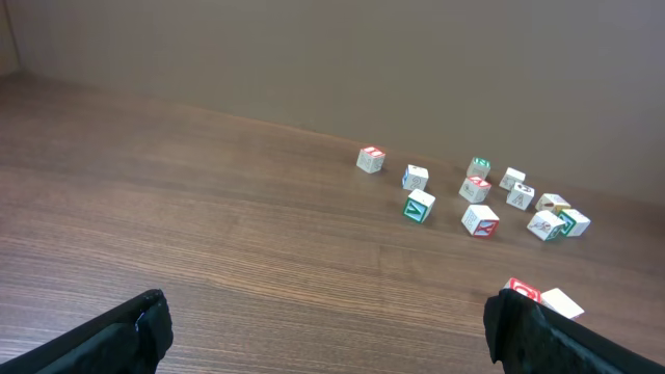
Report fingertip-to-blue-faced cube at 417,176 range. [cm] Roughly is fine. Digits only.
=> 42
